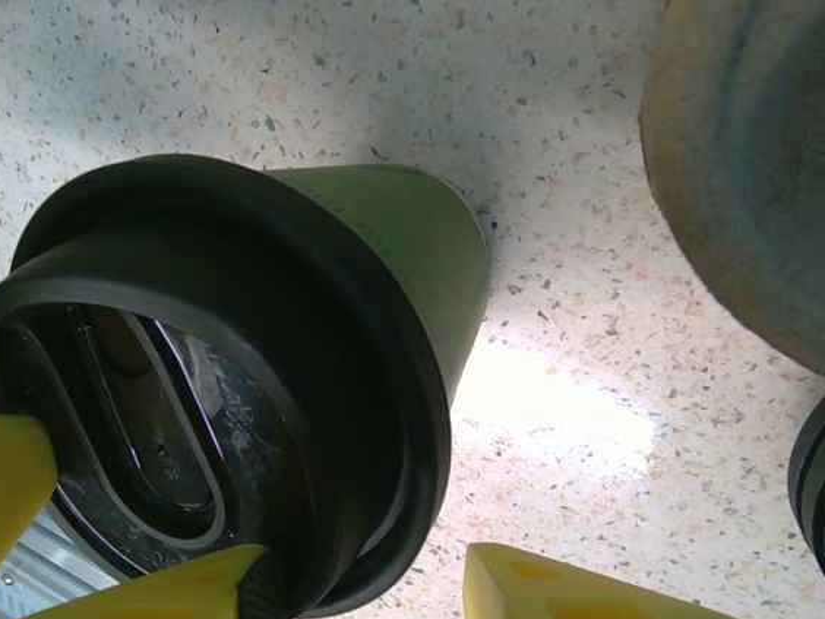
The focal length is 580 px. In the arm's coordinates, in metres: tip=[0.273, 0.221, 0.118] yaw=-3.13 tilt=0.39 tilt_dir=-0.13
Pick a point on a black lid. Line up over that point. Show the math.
Black lid: pixel (182, 423)
Spot straight below the gripper: (367, 569)
Error right in the image ≈ -0.025 m
Error up in the image ≈ 0.027 m
Image right, in the arm's axes = (cos(yaw), sin(yaw)) = (cos(-3.13), sin(-3.13)) = (-1.000, -0.012)
Image up, in the arm's axes = (-sin(yaw), cos(yaw)) = (0.012, -1.000)
Move = error right * image right + error up * image up = -0.025 * (-1.000, -0.012) + 0.027 * (0.012, -1.000) = (0.025, -0.027) m
Target = tip + move = (0.273, 0.221) + (0.025, -0.027) = (0.298, 0.194) m
Length of the move = sqrt(0.025^2 + (-0.027)^2) = 0.037 m
Lined up already (within 0.02 m)? 0.037 >= 0.02, so no
